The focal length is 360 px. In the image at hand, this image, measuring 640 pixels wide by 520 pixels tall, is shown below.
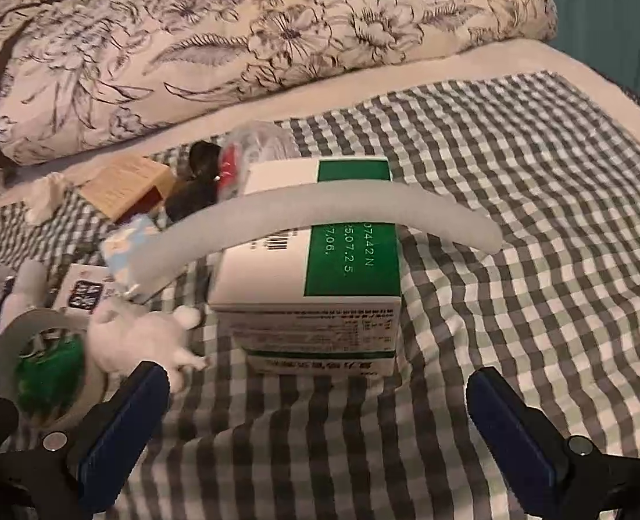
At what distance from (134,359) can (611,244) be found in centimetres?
33.0

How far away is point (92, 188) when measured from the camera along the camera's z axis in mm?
315

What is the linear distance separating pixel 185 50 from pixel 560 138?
17.02 inches

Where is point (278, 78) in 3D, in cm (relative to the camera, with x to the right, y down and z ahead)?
(-5.2, -23.0, 41.3)

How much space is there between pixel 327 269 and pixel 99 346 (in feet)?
0.509

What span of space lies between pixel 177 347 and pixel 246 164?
128mm

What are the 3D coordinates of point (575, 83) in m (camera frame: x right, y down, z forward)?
(0.341, -0.236, 0.345)

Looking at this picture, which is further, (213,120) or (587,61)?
(587,61)

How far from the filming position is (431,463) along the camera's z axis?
0.139 meters

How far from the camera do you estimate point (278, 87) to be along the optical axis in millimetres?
427

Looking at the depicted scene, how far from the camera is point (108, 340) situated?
0.185 m

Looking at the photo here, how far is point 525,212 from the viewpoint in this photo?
0.760ft

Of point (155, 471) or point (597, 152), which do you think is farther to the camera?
point (597, 152)

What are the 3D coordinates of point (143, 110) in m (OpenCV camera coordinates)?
(-0.227, -0.193, 0.392)

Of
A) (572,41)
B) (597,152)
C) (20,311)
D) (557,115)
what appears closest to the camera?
(20,311)

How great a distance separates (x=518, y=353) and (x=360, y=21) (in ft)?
1.393

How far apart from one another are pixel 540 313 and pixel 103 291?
0.313 m

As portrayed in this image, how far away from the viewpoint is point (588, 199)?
0.223 m

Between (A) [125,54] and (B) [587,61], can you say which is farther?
(B) [587,61]

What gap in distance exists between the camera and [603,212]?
21.4 cm

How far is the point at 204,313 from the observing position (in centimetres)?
22.9

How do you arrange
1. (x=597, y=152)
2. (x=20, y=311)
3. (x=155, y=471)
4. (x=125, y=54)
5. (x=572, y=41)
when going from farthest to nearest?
(x=572, y=41) > (x=125, y=54) > (x=597, y=152) > (x=20, y=311) > (x=155, y=471)

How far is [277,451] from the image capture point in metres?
0.161
